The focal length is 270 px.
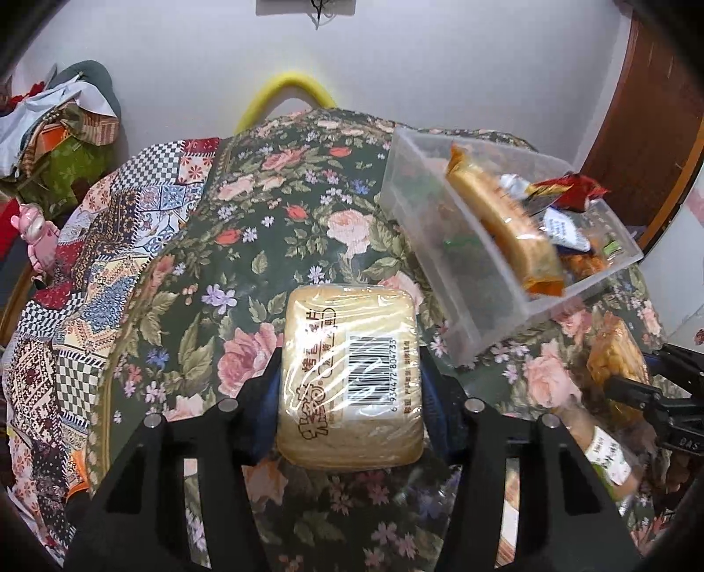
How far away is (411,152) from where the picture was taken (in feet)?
0.54

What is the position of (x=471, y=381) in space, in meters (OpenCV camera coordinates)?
(0.077, 0.063, 0.155)

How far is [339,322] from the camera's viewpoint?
4.12 inches

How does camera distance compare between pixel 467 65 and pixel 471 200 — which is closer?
pixel 471 200

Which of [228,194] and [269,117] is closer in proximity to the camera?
[228,194]

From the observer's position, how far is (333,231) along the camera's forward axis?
8.50 inches

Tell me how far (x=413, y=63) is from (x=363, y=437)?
1.41m

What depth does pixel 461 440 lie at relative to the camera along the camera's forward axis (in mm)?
64

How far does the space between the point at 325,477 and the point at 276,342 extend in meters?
0.09

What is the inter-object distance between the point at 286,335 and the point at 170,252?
0.21 meters

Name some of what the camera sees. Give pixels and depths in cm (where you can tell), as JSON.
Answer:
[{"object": "pale wrapped bread pack", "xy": [350, 374], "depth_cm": 9.5}, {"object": "patchwork cloth", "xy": [110, 247]}, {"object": "dark floral cloth", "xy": [273, 211], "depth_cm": 22.4}]

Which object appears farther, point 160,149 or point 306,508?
point 160,149

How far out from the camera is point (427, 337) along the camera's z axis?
0.579 ft

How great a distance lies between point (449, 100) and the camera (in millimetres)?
1110

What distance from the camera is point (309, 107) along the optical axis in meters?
1.05

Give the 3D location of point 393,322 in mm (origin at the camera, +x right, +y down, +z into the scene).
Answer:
(16, 15, 108)

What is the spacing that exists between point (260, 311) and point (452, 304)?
0.411 ft

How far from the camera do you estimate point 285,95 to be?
982 mm
